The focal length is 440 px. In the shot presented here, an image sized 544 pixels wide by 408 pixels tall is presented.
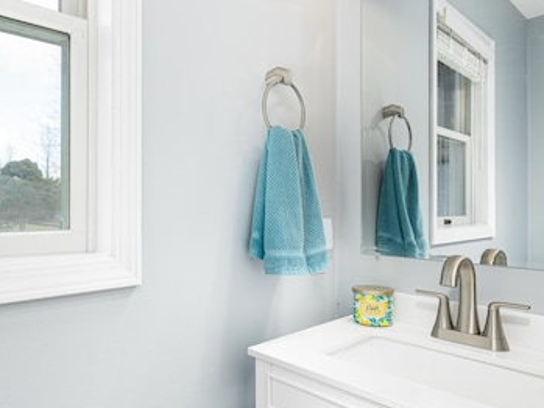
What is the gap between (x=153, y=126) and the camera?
103 centimetres

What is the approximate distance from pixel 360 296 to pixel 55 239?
90cm

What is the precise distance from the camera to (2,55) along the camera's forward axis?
0.86 metres

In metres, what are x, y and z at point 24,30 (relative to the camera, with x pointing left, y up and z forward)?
(0.54, 0.38, 0.90)

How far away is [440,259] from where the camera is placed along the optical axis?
1.38 m

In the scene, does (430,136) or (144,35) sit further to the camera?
(430,136)

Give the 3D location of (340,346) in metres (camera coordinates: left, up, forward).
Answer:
(-0.17, -0.38, 1.21)

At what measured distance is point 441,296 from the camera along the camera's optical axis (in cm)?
128

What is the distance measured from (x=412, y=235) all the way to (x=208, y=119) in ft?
2.40

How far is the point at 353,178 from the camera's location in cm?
156

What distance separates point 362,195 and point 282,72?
1.63ft

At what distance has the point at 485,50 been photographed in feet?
4.35

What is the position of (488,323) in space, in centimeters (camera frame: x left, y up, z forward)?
(-54, -31, 121)

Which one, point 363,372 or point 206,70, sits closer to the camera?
point 363,372

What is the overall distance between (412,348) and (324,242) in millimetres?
364

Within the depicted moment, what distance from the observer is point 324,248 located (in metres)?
1.31

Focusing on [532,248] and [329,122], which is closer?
[532,248]

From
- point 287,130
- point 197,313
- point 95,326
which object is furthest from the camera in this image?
point 287,130

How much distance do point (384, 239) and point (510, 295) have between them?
369mm

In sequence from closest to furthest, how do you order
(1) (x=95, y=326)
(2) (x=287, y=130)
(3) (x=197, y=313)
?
1. (1) (x=95, y=326)
2. (3) (x=197, y=313)
3. (2) (x=287, y=130)

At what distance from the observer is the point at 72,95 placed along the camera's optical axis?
3.15ft

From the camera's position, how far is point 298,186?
1.24 m

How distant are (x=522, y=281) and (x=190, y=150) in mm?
919
